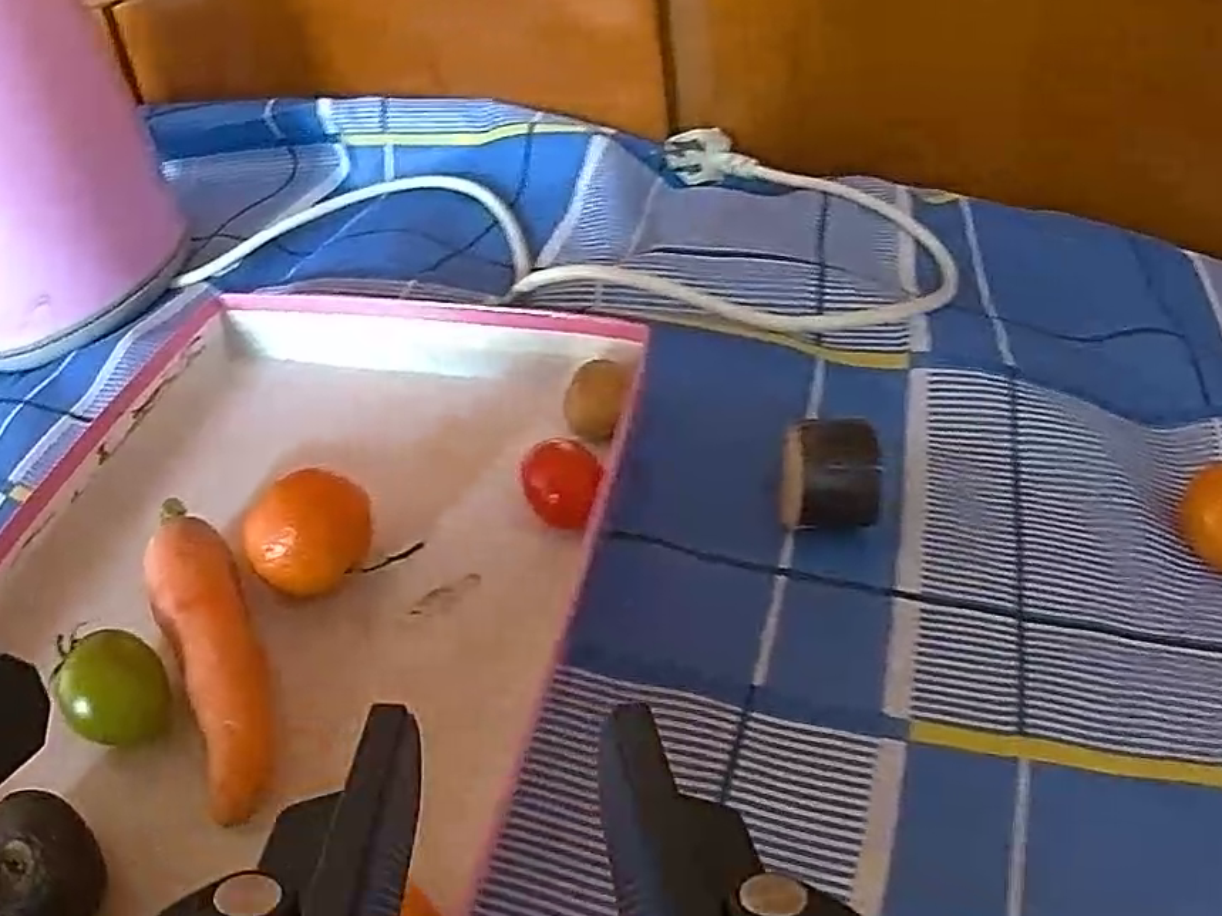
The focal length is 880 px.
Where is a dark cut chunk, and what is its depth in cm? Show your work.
Pixel: (834, 474)
Endpoints: (830, 420), (830, 531)
Size in the image = 531 - 420 = 111 px
Physical size ≈ 3.3 cm
Distance = focal length * physical size / size in the image = 880 * 3.3 / 111 = 26.2 cm
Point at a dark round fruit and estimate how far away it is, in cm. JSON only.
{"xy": [33, 862], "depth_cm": 18.1}
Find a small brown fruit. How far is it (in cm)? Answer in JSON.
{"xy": [599, 393], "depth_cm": 29.2}
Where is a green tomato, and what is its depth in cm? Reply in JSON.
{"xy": [111, 684], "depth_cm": 21.6}
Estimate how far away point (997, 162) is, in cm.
38.9
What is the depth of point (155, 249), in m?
0.416
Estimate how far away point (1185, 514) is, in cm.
22.8
